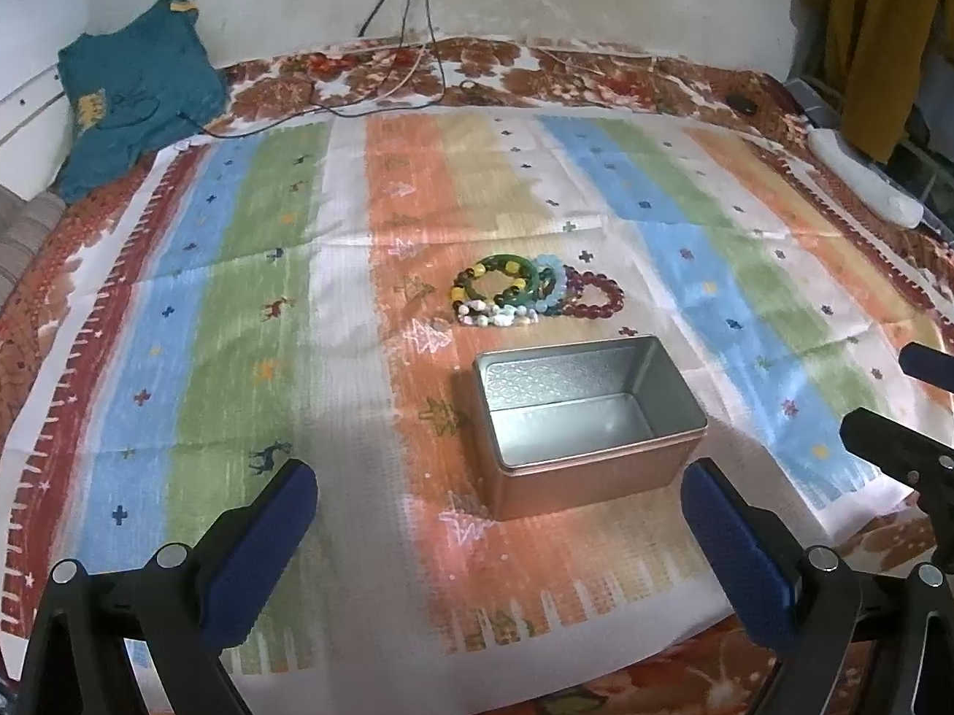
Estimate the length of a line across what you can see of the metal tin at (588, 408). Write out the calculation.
Physical span ~ 11.1 cm
Endpoints: (580, 343), (600, 500)
Apparent span = sqrt((600 - 580)**2 + (500 - 343)**2) = 158 px
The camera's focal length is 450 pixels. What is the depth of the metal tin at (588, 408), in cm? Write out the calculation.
Distance = focal length * physical span / apparent span = 450 * 11.1 / 158 = 31.6 cm
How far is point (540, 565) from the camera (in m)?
0.257
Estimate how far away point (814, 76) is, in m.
1.014
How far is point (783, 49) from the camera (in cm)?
102.4
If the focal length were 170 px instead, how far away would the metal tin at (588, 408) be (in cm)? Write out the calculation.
Distance = focal length * physical span / apparent span = 170 * 11.1 / 158 = 11.9 cm
